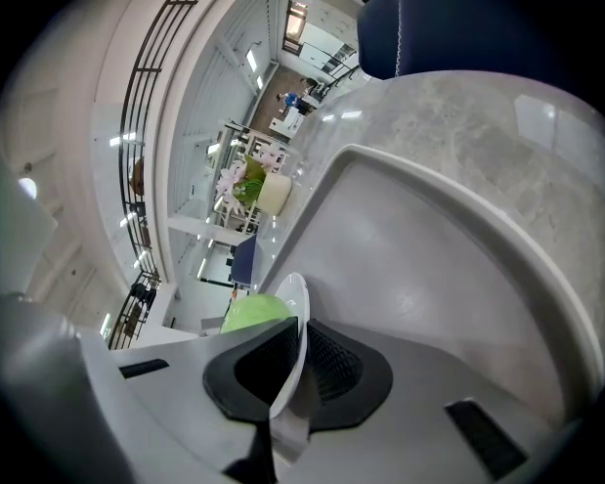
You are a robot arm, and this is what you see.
Distance of the point at (235, 270) from the lens? Reply in plain English.
73 cm, roughly.

Is the distance from the camera to the point at (299, 186) greater than the distance to the point at (280, 250)?
yes

dist the point at (235, 270) to the point at (280, 250)? Reply in plain English.
Around 61 cm, point to point.

Depth estimate for the point at (367, 264), please. Reply in plain English.
Looks like 10 cm.

I want to know how far the point at (192, 155) is from the camera. Reply in plain English.
261 cm or so.

